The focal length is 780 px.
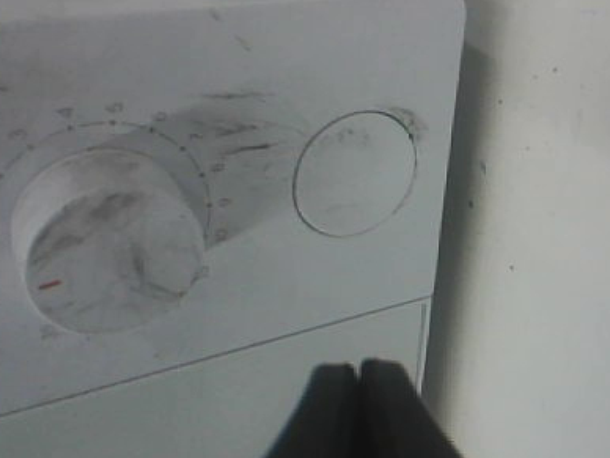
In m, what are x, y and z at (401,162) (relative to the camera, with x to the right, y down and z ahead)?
(0.025, -0.017, 0.205)

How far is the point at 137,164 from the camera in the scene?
0.546 ft

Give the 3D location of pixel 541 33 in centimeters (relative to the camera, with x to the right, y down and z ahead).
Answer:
(5.9, -4.9, 19.4)

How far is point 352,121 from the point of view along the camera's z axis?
192 mm

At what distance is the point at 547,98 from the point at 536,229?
3.6 centimetres

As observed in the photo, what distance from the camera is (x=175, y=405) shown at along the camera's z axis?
212 millimetres

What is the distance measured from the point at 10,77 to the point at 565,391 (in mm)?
158

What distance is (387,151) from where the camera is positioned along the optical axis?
20.1 centimetres

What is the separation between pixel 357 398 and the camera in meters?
0.103

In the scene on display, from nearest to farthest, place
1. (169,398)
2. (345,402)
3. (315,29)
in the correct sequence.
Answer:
(345,402)
(315,29)
(169,398)

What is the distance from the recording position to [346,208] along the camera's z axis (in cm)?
20.4

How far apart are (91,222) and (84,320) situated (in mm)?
22

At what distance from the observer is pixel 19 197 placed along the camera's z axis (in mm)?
166

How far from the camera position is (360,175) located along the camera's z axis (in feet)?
0.659

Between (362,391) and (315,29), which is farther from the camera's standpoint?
(315,29)

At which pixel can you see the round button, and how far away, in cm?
(354, 173), 20.0 cm

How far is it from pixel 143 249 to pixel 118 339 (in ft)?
0.125
